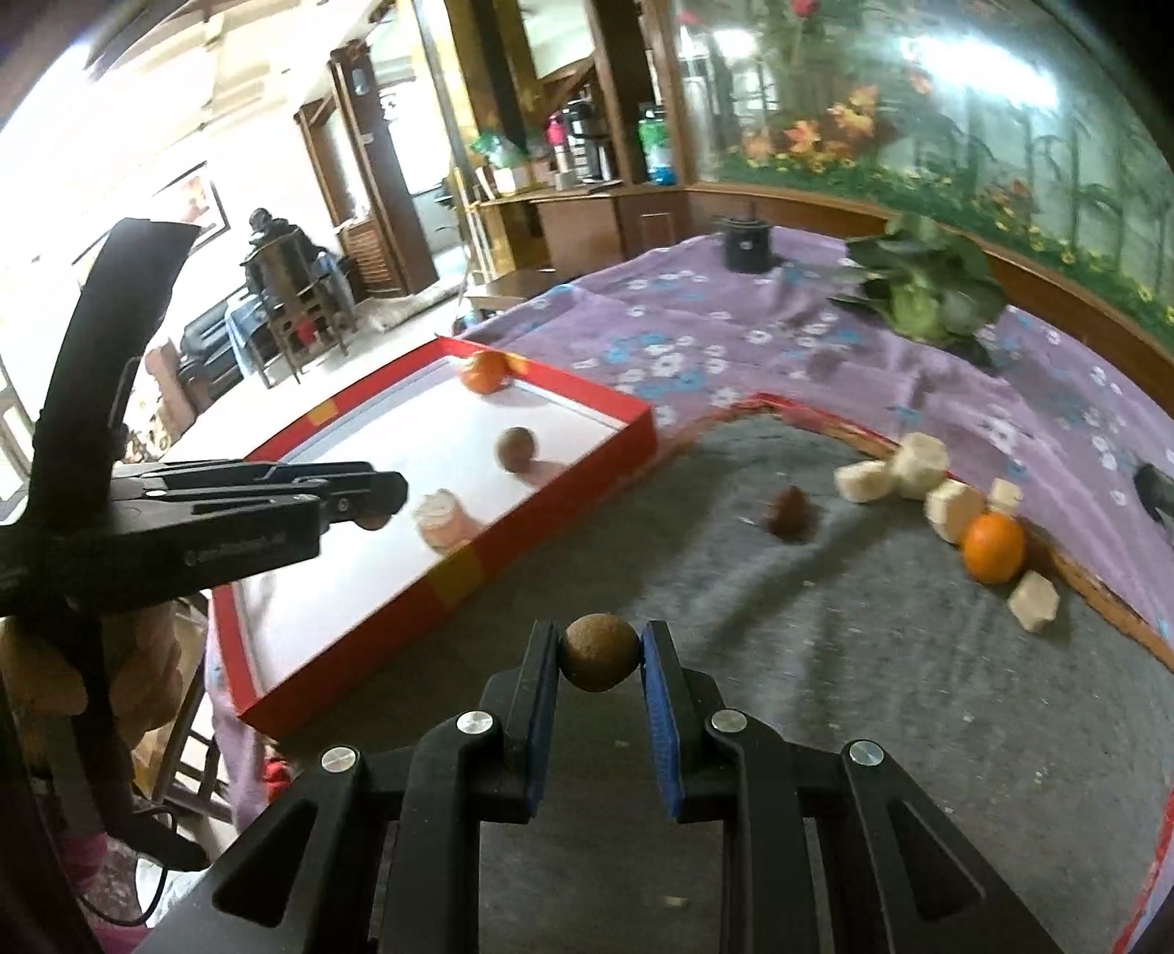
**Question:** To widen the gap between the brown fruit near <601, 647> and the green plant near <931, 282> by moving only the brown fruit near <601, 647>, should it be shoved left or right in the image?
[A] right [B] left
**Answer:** B

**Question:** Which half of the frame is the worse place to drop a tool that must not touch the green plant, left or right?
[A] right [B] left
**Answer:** A

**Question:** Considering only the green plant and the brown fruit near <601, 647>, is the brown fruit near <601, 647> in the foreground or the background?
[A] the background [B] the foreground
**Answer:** B

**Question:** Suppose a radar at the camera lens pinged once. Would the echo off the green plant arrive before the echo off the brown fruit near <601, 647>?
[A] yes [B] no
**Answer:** B

